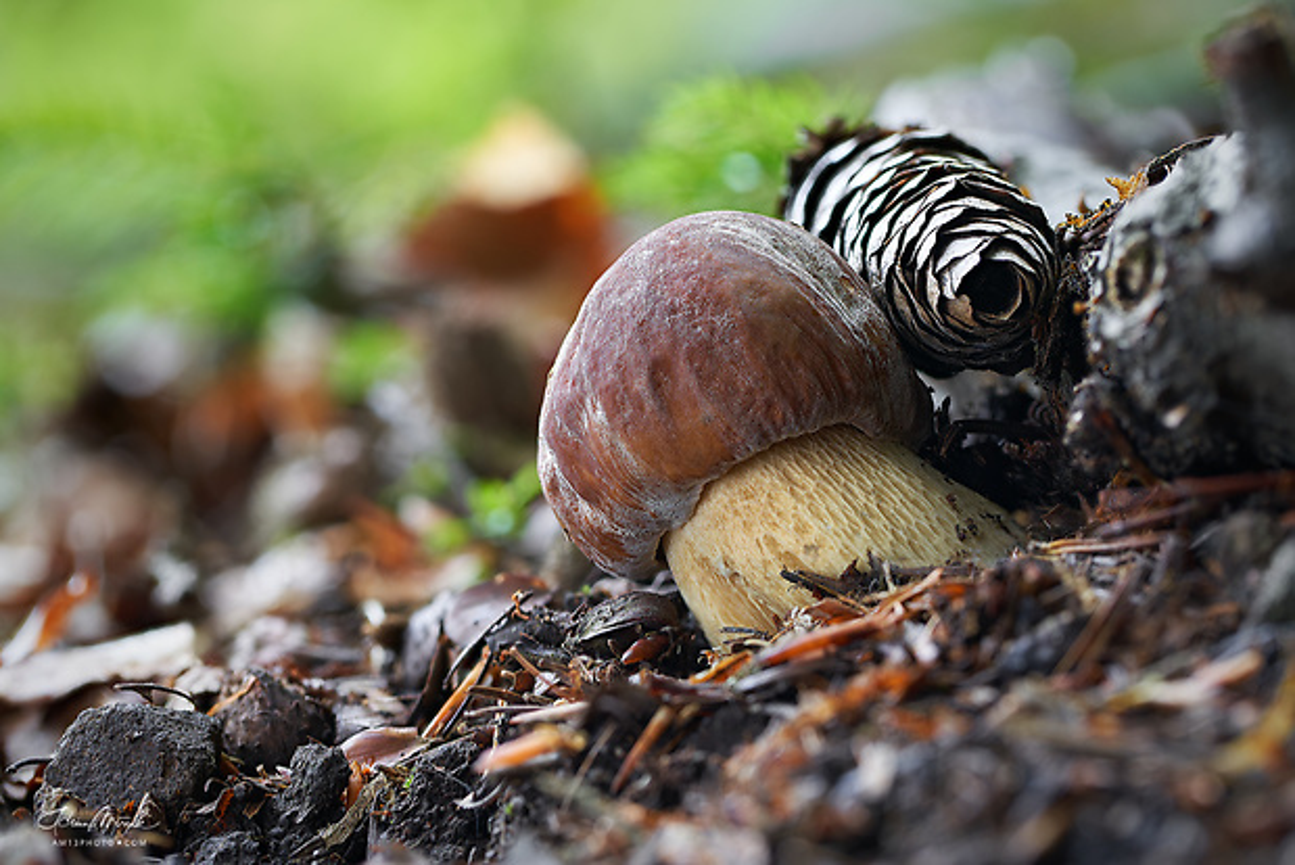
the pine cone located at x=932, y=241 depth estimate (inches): 8
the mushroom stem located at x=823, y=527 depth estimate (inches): 8
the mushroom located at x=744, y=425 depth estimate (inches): 8
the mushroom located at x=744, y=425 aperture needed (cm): 6
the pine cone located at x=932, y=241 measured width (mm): 30
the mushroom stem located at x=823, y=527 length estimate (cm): 6
